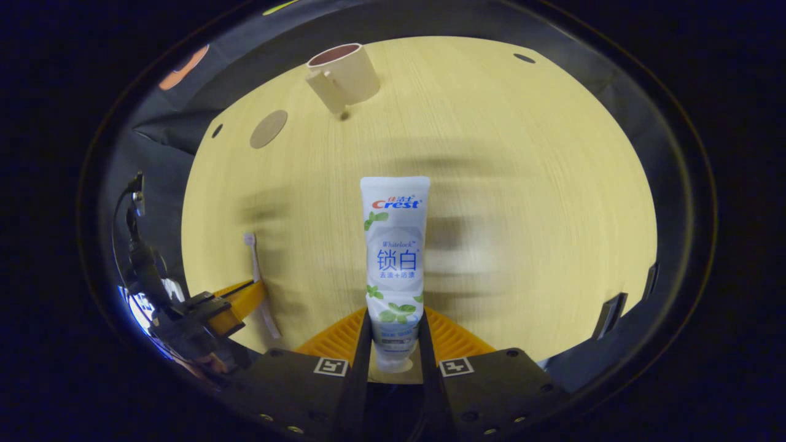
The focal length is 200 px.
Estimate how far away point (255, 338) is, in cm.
23.8
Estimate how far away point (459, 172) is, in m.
0.20
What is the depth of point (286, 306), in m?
0.22
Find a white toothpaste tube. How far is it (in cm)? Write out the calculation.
Location: (394, 195)
Opposite edges: (367, 275), (423, 274)
Span in pixels = √((423 − 367)² + (275 − 274)²) = 56 px
Real span ≈ 3.4 cm
Distance from the camera = focal length × real span / span in pixels = 200 × 3.4 / 56 = 12.1 cm
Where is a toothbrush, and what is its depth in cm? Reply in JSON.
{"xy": [249, 237], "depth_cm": 24.7}
